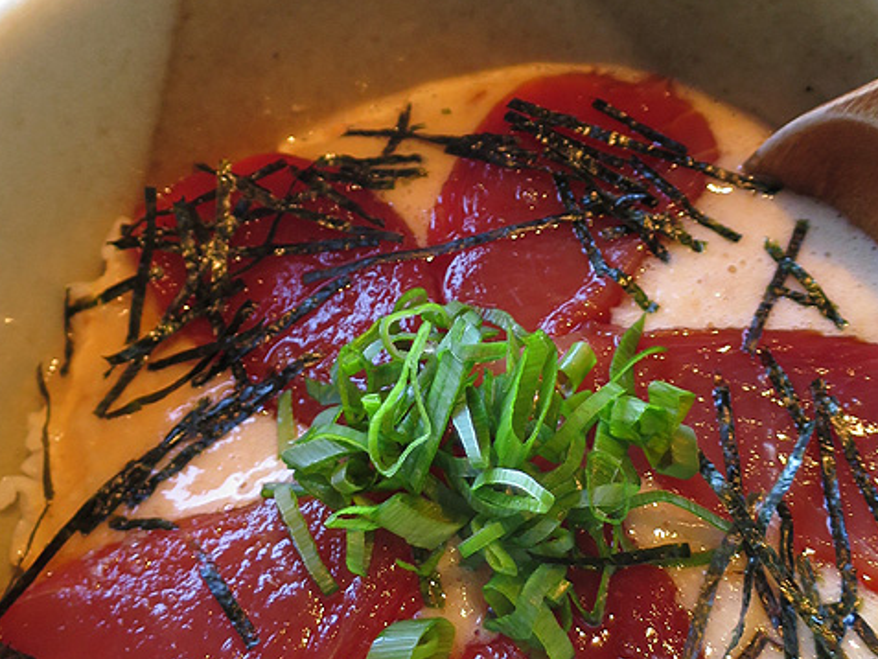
Work out how far the shredded nori strip at [129, 496] is from the camera's viewpoint.
A: 0.252 m
B: 0.176 m
B

Camera distance of the chopped scallion pile?
A: 0.079 m
B: 0.310 m
C: 0.156 m
C

